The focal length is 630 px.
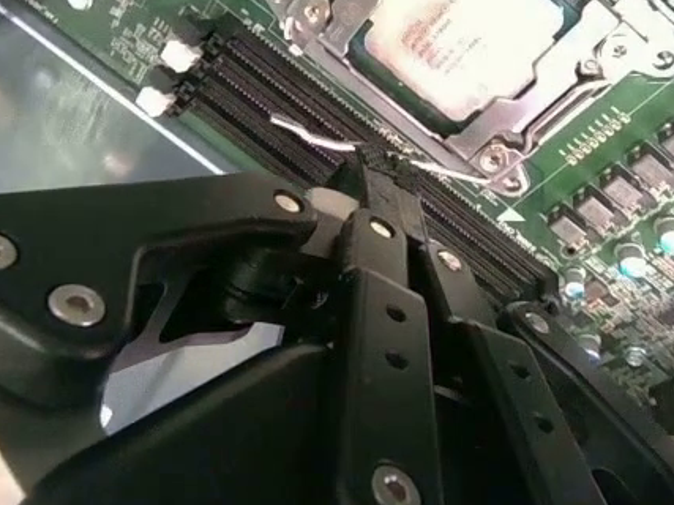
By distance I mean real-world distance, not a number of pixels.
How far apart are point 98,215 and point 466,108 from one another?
12.5cm

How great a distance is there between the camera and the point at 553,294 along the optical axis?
0.210m

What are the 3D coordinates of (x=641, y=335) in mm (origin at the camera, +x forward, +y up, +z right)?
(224, -29, 108)

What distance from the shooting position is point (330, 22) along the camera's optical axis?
176 millimetres

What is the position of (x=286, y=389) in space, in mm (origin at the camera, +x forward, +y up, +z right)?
(79, -17, -6)

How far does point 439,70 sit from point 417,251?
0.071m

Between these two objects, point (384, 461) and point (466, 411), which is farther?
point (466, 411)

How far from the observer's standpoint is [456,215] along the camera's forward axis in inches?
8.29

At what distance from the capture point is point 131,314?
0.242 ft

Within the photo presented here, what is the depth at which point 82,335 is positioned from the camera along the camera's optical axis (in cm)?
6.7

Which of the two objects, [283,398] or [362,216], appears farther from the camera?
[362,216]

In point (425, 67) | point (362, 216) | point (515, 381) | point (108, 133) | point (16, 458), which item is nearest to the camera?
point (16, 458)

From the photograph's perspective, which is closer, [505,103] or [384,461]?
[384,461]

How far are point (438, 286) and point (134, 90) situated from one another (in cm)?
14.8

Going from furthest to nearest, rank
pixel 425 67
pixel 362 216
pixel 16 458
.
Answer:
pixel 425 67 > pixel 362 216 > pixel 16 458

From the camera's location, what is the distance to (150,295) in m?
0.094

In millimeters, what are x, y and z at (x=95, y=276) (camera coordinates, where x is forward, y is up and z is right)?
(74, -3, -29)

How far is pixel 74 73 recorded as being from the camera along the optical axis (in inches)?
8.16

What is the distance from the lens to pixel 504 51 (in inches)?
6.56

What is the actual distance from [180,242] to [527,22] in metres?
0.117

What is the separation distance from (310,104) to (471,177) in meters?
0.057

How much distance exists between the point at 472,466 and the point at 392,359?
17 millimetres

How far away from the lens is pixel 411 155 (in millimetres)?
204
